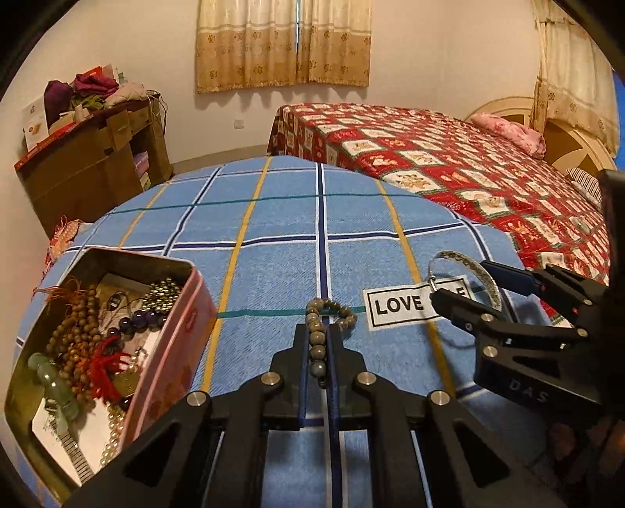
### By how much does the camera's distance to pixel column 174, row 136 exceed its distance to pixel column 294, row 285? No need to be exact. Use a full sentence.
With pixel column 294, row 285 set to zero depth, pixel column 174, row 136 sits at 138 centimeters.

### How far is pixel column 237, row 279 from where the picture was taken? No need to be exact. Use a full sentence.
Pixel column 237, row 279 has a depth from the camera of 19 centimeters.

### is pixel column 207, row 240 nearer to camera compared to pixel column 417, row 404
No

